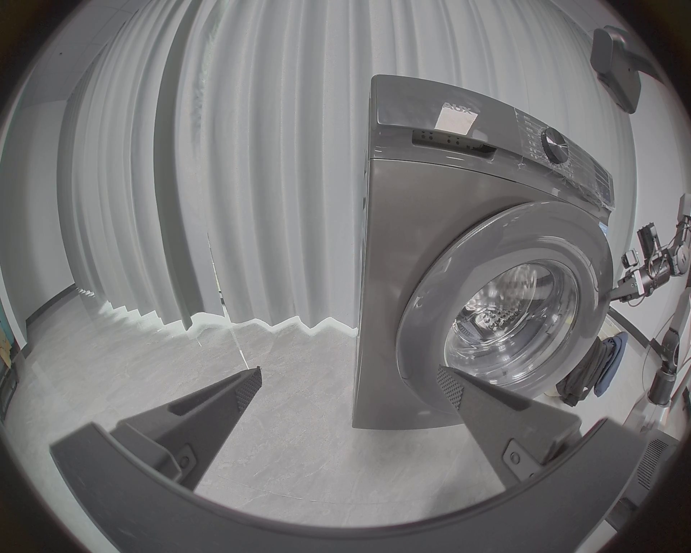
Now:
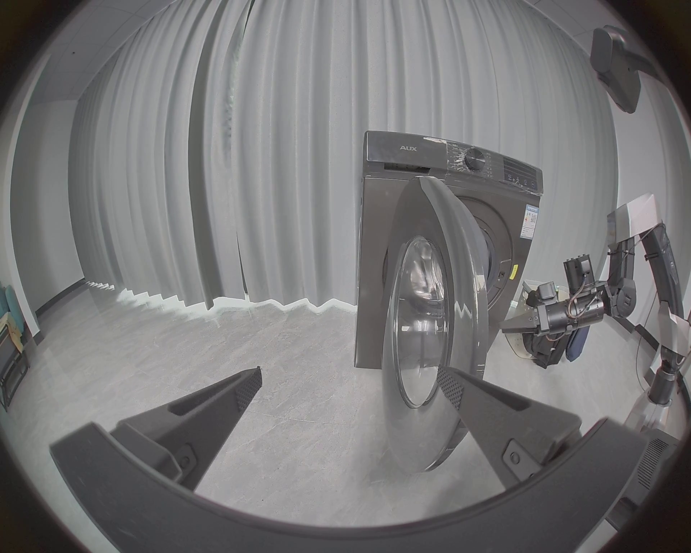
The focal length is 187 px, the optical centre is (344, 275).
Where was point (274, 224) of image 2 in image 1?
[254, 229]
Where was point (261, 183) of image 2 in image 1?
[238, 178]
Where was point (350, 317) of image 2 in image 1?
[349, 343]
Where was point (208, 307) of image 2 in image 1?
[186, 326]
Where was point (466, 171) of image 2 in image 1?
[546, 163]
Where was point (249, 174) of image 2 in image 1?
[223, 168]
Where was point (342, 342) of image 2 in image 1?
[338, 381]
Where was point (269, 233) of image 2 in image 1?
[249, 240]
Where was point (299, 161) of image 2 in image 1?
[284, 148]
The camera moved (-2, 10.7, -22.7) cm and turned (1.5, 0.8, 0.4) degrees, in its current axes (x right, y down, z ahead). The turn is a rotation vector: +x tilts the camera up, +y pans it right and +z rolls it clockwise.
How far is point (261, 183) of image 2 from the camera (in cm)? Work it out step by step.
Match in image 1: (238, 178)
Lens distortion: too large to triangulate
Depth ≈ 94.6 cm
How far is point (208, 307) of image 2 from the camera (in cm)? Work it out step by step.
Match in image 1: (186, 326)
Lens distortion: too large to triangulate
Depth ≈ 102.0 cm
